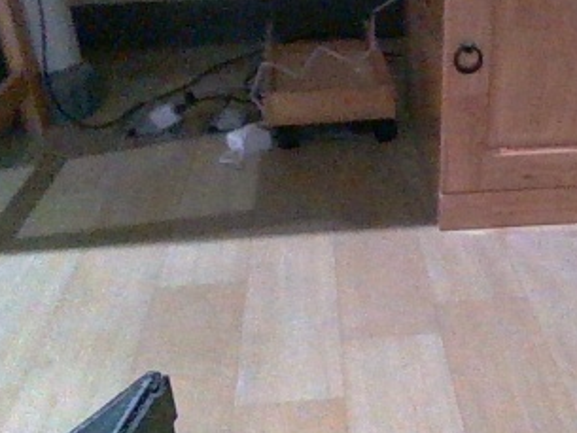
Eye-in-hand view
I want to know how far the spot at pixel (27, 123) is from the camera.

1.630 m

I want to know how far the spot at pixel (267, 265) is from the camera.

1.132 m

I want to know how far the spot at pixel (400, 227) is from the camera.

1.182 m

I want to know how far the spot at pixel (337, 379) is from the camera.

0.902 m

